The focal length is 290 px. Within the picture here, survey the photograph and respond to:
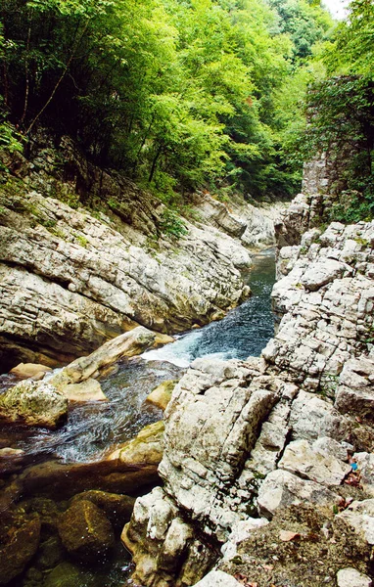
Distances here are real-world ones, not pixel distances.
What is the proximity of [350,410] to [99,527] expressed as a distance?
539 cm

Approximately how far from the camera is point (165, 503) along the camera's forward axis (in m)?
5.18

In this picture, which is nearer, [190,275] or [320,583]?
[320,583]

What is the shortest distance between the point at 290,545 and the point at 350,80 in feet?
58.3

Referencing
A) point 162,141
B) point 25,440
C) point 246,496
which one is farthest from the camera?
point 162,141

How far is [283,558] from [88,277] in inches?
454

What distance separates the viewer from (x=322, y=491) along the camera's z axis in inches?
153

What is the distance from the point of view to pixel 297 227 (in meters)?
15.8

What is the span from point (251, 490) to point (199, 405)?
5.30ft

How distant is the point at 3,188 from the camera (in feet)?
38.9

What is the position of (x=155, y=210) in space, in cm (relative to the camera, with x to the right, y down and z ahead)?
(-202, -525, 1855)

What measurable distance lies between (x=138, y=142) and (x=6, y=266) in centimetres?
1145

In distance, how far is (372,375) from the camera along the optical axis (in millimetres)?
6000

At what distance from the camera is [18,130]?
1291cm

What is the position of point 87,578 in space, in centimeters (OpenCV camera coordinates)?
(-172, 494, 505)

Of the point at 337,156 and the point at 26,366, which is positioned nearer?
the point at 26,366

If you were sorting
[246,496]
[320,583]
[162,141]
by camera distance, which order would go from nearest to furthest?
[320,583] < [246,496] < [162,141]

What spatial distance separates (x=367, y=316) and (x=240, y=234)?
20.5 meters

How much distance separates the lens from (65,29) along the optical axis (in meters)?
12.7

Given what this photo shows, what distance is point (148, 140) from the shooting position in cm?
2066

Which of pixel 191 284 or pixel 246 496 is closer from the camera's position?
pixel 246 496

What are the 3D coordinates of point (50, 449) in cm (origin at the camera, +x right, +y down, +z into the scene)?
(-356, 407, 761)

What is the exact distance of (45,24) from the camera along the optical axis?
1243 centimetres
